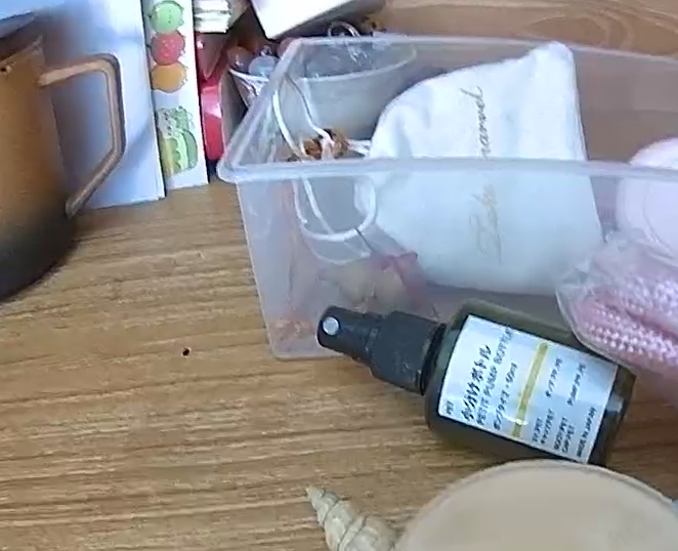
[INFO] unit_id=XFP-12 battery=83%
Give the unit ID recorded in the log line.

XFP-12

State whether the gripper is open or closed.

The gripper can't be made out in this photo, so I can't tell whether it is open or closed.

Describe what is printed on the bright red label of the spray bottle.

The spray bottle's label is white rather than red, and it has Japanese text and the words "PETIT PUMP BOTTLE" on it.

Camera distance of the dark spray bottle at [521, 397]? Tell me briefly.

That's 0.155 metres.

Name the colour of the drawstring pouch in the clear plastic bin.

The pouch is white.

